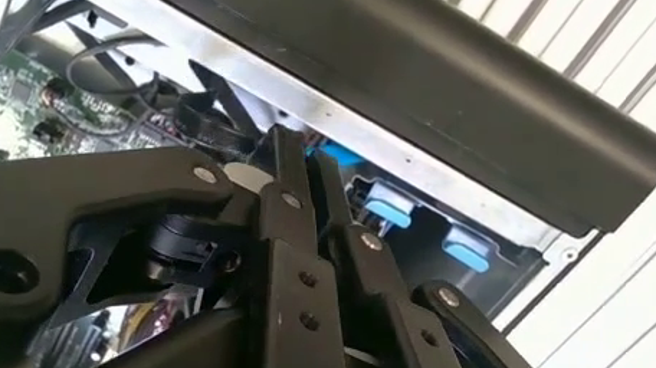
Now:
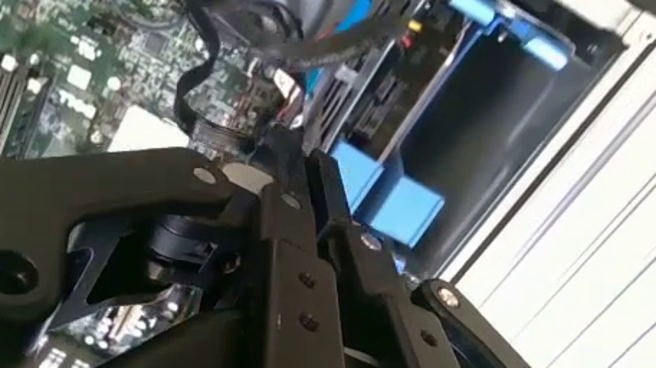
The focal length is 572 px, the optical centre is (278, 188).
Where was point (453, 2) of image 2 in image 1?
[370, 204]
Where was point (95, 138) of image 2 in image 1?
hidden
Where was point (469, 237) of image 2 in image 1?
out of view
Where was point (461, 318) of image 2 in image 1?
on the gripper
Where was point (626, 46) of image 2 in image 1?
[546, 263]
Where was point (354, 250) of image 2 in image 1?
on the gripper
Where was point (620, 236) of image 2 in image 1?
[584, 335]
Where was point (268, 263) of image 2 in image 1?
on the gripper
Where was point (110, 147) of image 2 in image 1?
hidden
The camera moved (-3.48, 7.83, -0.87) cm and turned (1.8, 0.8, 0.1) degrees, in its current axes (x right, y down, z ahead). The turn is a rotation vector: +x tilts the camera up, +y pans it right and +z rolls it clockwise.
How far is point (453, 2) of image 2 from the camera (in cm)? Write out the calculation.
Same point in image 1: (370, 204)
Lens distortion: small
With the camera's turn undone = (370, 204) rotated by (-1.8, -0.8, -0.1) degrees = (362, 222)
Shift in y = 222 - 2 = 220 px
Pixels from centre = 222 - 188 = 34 px
Depth = (focal length * move down - pixels from centre * move ahead) / shift = (572 * 7.83 - 34 * (-0.87)) / 220 = (4478.76 - (-29.58)) / 220 = 4508.34 / 220 = 20.5 cm
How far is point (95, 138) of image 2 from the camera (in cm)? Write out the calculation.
Same point in image 1: hidden, so can't triangulate
Estimated depth: about 38.6 cm
